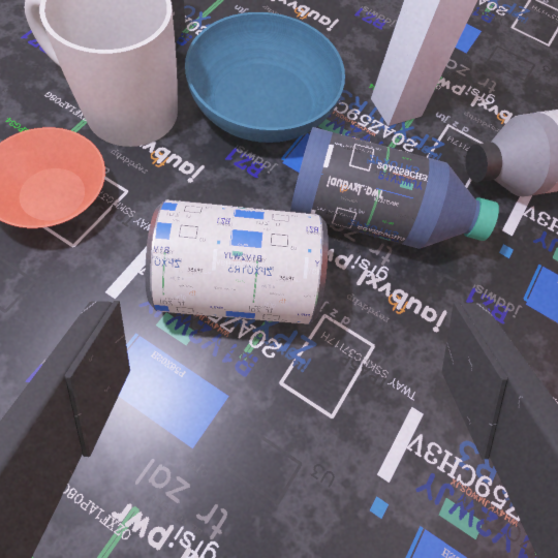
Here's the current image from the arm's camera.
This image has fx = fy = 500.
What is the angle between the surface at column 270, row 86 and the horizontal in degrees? 0
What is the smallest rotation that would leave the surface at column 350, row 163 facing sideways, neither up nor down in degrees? 77
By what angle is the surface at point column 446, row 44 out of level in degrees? 90
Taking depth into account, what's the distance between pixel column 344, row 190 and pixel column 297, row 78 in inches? 6.6
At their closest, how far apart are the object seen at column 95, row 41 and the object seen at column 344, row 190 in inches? 4.5
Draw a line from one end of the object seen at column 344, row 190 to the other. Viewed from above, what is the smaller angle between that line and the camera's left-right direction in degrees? 15
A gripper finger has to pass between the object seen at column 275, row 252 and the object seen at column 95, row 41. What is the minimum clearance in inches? 3.4
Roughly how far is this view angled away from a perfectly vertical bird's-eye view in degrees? 25
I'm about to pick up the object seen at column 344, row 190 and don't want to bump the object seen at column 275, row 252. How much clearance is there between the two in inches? 0.4
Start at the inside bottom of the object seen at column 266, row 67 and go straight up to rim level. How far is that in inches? 1.4
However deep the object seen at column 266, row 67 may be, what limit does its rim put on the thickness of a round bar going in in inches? 5.0
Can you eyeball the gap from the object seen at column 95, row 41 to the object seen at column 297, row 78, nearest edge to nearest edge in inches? 0.3
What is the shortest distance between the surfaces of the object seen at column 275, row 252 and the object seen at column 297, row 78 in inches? 3.0
